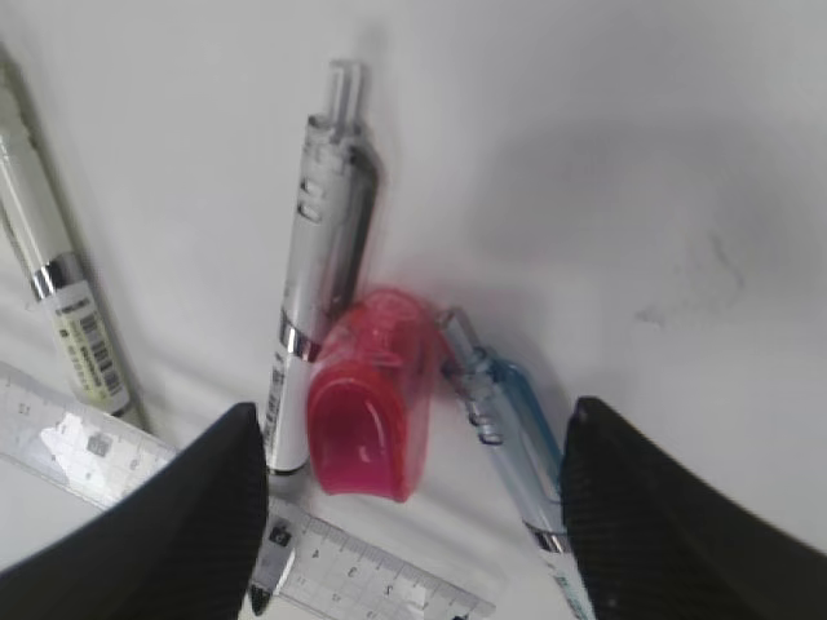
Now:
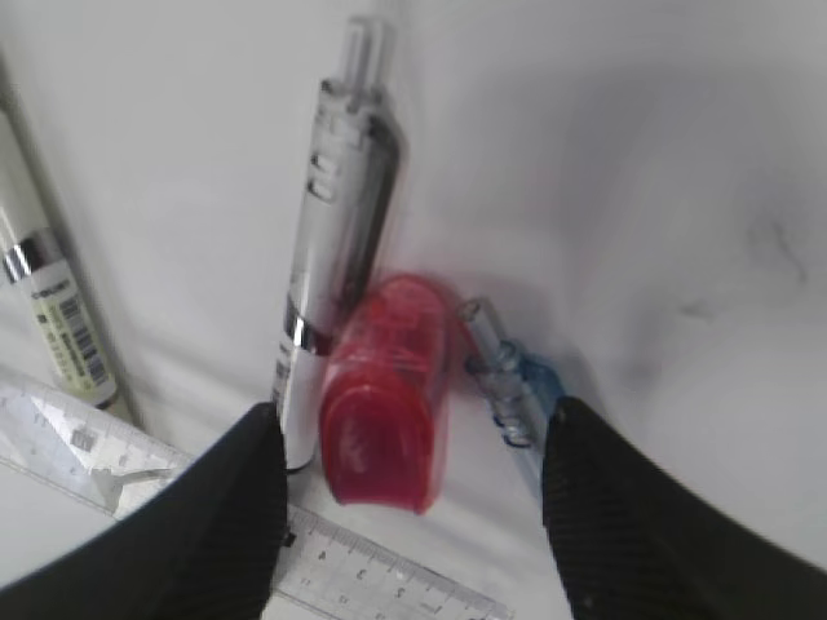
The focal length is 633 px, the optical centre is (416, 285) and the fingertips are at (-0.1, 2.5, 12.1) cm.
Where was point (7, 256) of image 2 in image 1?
[34, 277]
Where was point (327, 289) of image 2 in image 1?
[316, 301]
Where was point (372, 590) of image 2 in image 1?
[362, 588]
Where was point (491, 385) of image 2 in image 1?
[465, 386]
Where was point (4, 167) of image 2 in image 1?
[33, 196]
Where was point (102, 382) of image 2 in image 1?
[116, 393]
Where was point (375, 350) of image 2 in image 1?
[355, 349]
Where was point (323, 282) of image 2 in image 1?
[313, 294]
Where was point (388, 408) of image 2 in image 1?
[366, 399]
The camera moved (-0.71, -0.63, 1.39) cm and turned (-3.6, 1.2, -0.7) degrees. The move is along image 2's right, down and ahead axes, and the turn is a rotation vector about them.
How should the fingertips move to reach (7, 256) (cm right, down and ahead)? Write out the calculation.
In image 1: (34, 277)
Lens distortion: small
With the camera's turn undone = (34, 277) rotated by (3.6, -1.2, 0.7) degrees = (15, 232)
Parallax in y = 232 - 256 = -24 px
Pixels from centre = 232 - 285 = -53 px
Depth = (focal length · move down - pixels from centre · move ahead) / parallax = (633 · (-0.63) - (-53) · 1.39) / (-24) = (-398.79 - (-73.67)) / (-24) = -325.12 / (-24) = 13.5 cm
Right of the camera = (x - centre x) · depth / focal length = (7 - 416) · 13.5 / 633 = -8.7 cm
Down from the camera = (y - centre y) · depth / focal length = (256 - 285) · 13.5 / 633 = -0.6 cm
From the fingertips = (right, down, depth) - fingertips = (-8.7, -0.6, 13.5) - (-0.1, 2.5, 12.1) = (-8.6, -3.1, 1.4) cm
Between the fingers? no
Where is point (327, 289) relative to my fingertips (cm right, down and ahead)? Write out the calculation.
In image 1: (316, 301)
Lens distortion: small
With the camera's turn undone = (316, 301) rotated by (3.6, -1.2, 0.7) degrees = (302, 260)
Parallax in y = 260 - 289 = -29 px
Pixels from centre = 260 - 285 = -25 px
Depth = (focal length · move down - pixels from centre · move ahead) / parallax = (633 · (-0.63) - (-25) · 1.39) / (-29) = (-398.79 - (-34.75)) / (-29) = -364.04 / (-29) = 12.6 cm
Right of the camera = (x - centre x) · depth / focal length = (327 - 416) · 12.6 / 633 = -1.8 cm
Down from the camera = (y - centre y) · depth / focal length = (289 - 285) · 12.6 / 633 = 0.1 cm
From the fingertips = (right, down, depth) - fingertips = (-1.8, 0.1, 12.6) - (-0.1, 2.5, 12.1) = (-1.7, -2.4, 0.5) cm
Between the fingers? no
